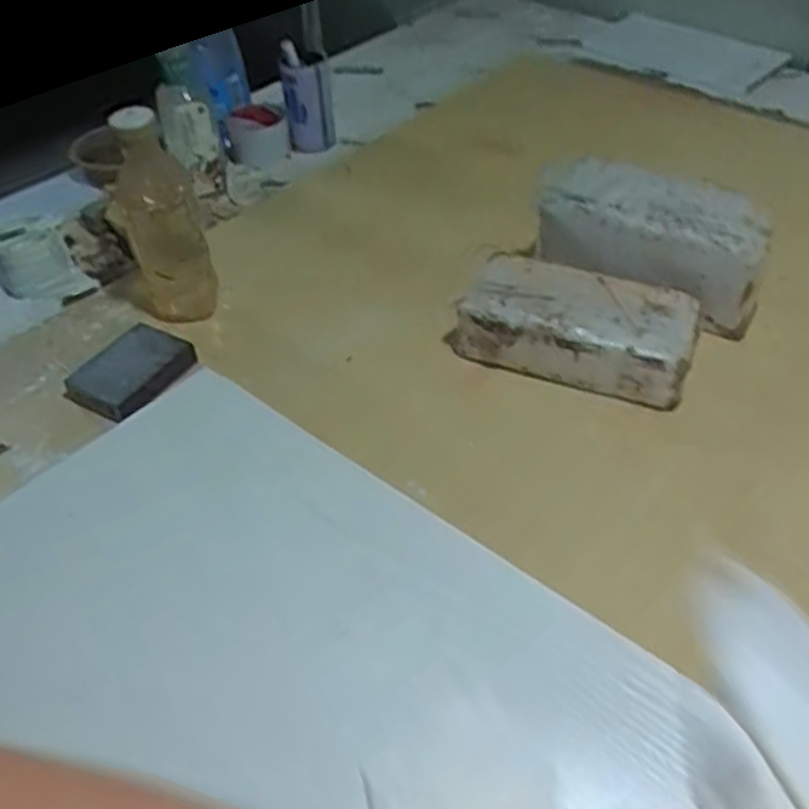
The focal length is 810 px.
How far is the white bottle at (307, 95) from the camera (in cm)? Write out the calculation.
Endpoints: (290, 38), (301, 152)
Physical size ≈ 14.6 cm
Size in the image = √((301 − 290)² + (152 − 38)²) = 115 px
Depth = focal length × physical size / size in the image = 810 × 14.6 / 115 = 102.8 cm
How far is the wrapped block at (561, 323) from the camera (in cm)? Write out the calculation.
Endpoints: (461, 298), (693, 357)
Physical size ≈ 21.5 cm
Size in the image = √((693 − 461)² + (357 − 298)²) = 239 px
Depth = focal length × physical size / size in the image = 810 × 21.5 / 239 = 72.9 cm
